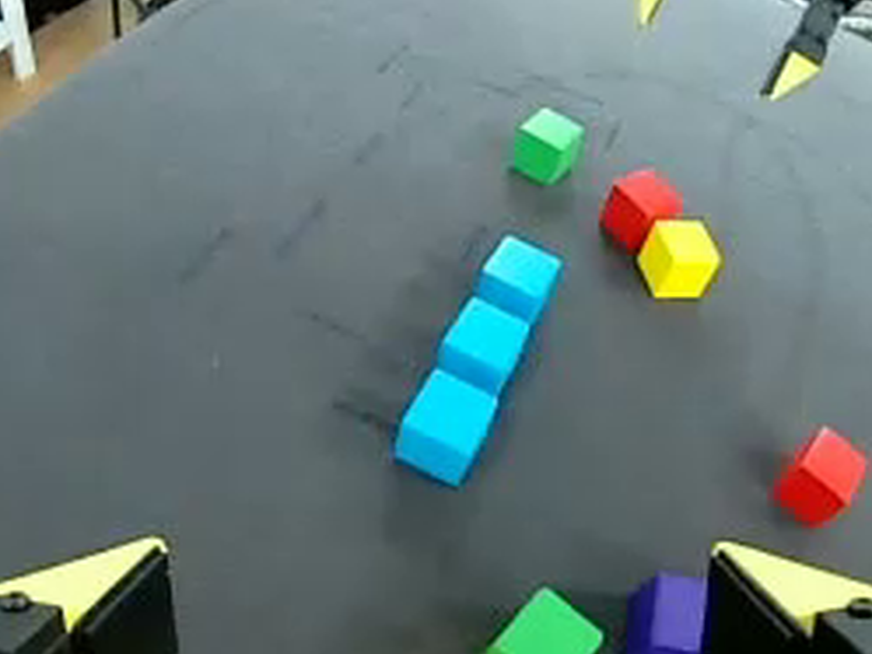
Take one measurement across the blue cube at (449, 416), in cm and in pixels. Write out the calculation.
Real size ≈ 3.8 cm
Edge pixels: (424, 469), (466, 384)
Size in pixels = √((466 - 424)² + (469 - 384)²) = 95 px
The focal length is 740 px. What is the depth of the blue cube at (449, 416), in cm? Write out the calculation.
Depth = focal length · real size / size in pixels = 740 · 3.8 / 95 = 29.6 cm
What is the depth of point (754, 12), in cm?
68.6
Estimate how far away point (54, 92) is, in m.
0.431
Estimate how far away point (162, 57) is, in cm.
47.1
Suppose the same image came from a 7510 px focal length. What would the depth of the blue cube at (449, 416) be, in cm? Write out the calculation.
Depth = focal length · real size / size in pixels = 7510 · 3.8 / 95 = 300.4 cm
